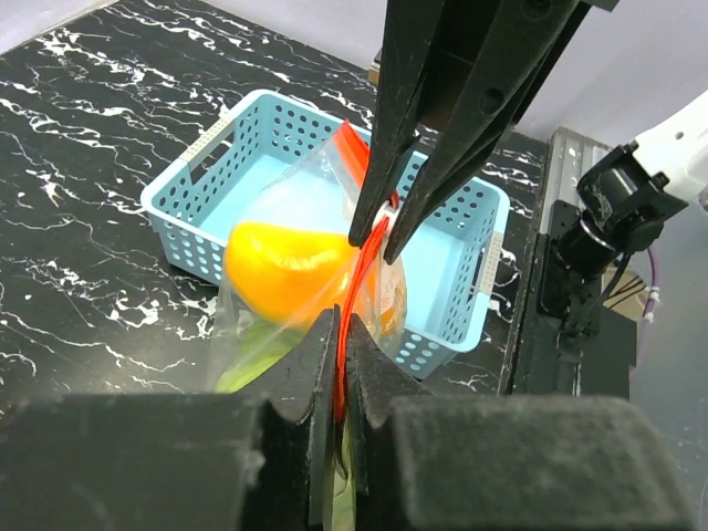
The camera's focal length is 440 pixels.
how far away is the spot at pixel (84,159) from the camera in this shot
Options: 897 mm | 1708 mm | 471 mm | 247 mm
Answer: 471 mm
Tell me the distance from the camera to the spot at pixel (582,395).
Options: 78 mm | 421 mm | 137 mm | 240 mm
Answer: 421 mm
How far from the spot at pixel (29,145) is the spot at pixel (425,337)?
Options: 467 mm | 1377 mm | 272 mm | 802 mm
Answer: 467 mm
Tell which is farther away: the spot at pixel (425,337) or the spot at pixel (29,145).
Options: the spot at pixel (29,145) | the spot at pixel (425,337)
Answer: the spot at pixel (29,145)
Is the spot at pixel (456,53) in excess of 120 mm from the lens?
Options: Yes | No
Answer: Yes
I'm trying to tell which is farther from the camera, the spot at pixel (564,511) or the spot at pixel (365,116).
Options: the spot at pixel (365,116) | the spot at pixel (564,511)
Answer: the spot at pixel (365,116)
What distance is there between the spot at pixel (456,53) and the spot at pixel (84,159)?
Options: 446 mm | 889 mm
Answer: 446 mm
